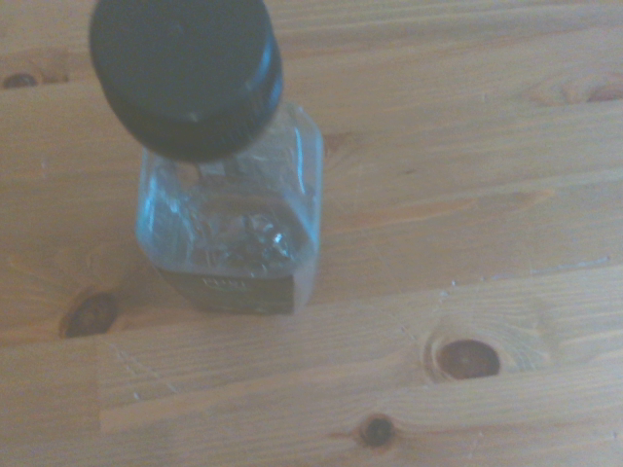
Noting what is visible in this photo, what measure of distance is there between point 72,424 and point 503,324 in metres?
0.220

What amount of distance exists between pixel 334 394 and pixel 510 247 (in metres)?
0.122

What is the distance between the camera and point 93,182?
0.317 metres

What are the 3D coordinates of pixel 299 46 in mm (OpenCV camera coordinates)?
(-5, -112, 341)

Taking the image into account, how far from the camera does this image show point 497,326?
11.99 inches

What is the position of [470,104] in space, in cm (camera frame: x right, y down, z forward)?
(9.2, -7.7, 33.7)

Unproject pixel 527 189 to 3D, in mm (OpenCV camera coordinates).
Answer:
(119, -28, 324)

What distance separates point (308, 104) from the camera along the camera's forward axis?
0.332m

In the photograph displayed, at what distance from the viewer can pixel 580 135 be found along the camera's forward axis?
33.3cm

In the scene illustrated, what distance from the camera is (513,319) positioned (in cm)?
30.6

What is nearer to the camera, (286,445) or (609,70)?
(286,445)

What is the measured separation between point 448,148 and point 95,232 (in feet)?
0.643

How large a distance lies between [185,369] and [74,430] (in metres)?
0.059

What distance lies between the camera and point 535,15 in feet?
1.153

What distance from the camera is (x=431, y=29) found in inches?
13.66

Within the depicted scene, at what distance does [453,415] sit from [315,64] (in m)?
0.205

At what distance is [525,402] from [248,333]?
142 mm

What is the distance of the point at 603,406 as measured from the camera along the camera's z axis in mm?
296

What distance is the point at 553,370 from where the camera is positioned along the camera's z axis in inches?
11.81
